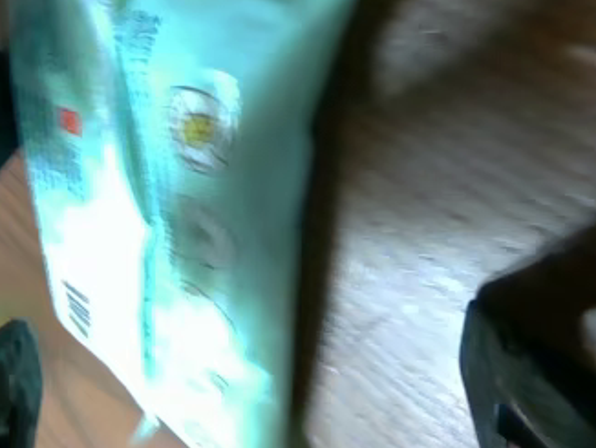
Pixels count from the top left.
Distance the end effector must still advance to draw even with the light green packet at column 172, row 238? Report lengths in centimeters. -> 1.7
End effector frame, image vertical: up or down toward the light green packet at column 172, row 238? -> up
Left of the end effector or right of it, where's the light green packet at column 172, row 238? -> left
